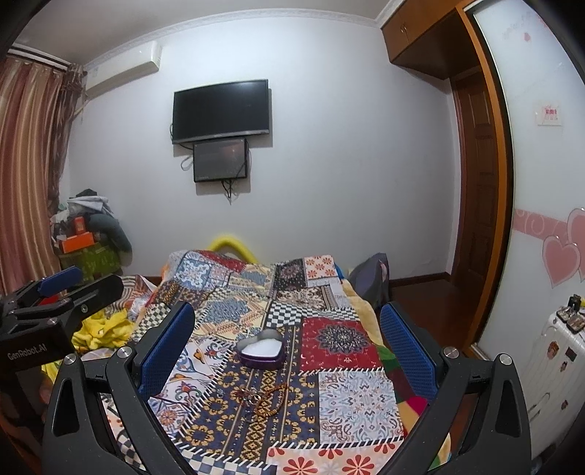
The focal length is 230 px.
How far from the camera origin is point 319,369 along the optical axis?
1.172 ft

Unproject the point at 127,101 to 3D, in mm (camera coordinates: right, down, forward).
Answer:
(-1362, -1210, 1312)

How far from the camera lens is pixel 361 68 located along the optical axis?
4.475ft

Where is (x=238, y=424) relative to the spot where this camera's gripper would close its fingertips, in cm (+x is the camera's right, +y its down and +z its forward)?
(-6.9, 23.0, 11.5)

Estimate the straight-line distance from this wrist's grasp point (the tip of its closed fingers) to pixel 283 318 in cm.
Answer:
45.4

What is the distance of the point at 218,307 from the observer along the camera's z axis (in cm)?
60.0

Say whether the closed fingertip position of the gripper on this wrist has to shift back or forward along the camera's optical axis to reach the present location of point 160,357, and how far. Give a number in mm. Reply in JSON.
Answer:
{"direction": "back", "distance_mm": 55}

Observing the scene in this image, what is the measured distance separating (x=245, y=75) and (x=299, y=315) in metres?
1.688

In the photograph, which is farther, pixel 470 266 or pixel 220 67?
pixel 470 266

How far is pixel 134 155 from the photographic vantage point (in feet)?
4.750

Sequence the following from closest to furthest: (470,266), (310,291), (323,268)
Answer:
(310,291) < (323,268) < (470,266)

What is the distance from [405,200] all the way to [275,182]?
41.94 inches

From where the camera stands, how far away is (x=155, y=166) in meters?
1.489

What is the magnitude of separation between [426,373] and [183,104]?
183.6 centimetres

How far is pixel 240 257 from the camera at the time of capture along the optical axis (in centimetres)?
166.7

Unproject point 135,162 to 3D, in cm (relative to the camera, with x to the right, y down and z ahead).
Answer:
(-121.4, -64.4, 146.3)

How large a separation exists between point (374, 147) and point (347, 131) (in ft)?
0.795

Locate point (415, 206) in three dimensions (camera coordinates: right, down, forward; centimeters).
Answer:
(110.6, -29.7, 167.2)

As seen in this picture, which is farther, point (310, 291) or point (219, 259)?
point (219, 259)

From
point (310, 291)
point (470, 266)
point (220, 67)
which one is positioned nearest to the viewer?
point (310, 291)

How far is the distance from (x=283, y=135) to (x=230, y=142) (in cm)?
38.3

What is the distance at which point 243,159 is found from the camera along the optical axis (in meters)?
1.466

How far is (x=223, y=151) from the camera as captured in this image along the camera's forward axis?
144.1 cm

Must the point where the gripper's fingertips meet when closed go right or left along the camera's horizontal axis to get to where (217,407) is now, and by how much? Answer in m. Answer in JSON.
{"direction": "left", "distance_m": 0.110}

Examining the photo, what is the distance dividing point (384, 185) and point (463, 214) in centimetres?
84.9

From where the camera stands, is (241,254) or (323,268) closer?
(323,268)

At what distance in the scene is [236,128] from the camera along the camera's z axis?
1.406 meters
